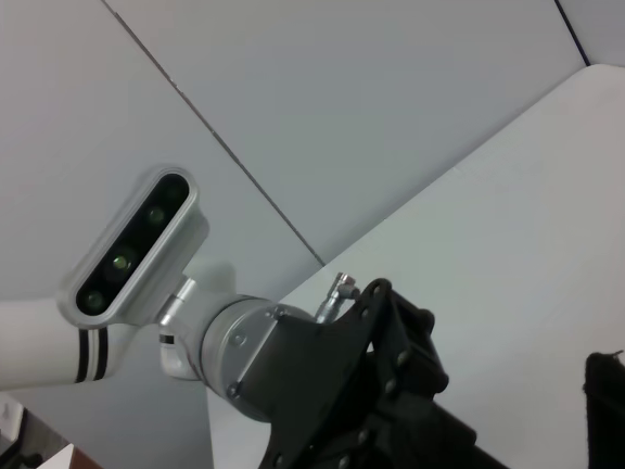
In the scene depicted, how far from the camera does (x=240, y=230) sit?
2.627 feet

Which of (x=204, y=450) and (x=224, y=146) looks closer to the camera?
(x=224, y=146)

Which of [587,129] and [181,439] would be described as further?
[181,439]

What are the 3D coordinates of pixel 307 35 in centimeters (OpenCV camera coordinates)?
(-0.5, -21.9, 72.6)

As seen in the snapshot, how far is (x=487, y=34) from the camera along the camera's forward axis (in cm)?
76.4

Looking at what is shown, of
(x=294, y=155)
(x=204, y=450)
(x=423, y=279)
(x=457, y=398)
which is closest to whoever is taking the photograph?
(x=457, y=398)

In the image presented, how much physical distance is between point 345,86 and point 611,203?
32.2cm

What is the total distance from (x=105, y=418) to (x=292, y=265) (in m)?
0.32

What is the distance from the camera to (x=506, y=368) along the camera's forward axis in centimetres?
50.2

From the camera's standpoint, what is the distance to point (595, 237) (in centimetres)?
55.0

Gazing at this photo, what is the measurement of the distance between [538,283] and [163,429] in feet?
1.84

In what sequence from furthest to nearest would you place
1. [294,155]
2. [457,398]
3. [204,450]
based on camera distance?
1. [204,450]
2. [294,155]
3. [457,398]

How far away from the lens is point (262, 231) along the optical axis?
80.7cm

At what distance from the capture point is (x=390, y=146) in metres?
0.80

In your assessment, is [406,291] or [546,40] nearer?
[406,291]

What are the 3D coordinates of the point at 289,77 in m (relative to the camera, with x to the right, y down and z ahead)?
(-0.026, -0.176, 0.740)

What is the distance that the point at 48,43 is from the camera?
0.68 m

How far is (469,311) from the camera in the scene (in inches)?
22.78

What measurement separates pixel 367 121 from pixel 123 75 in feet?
0.91

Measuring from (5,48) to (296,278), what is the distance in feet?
1.35

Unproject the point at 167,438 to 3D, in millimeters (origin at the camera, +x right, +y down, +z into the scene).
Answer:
(-196, 275, 895)

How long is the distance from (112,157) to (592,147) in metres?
0.51

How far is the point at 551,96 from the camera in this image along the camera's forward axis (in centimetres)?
78.0
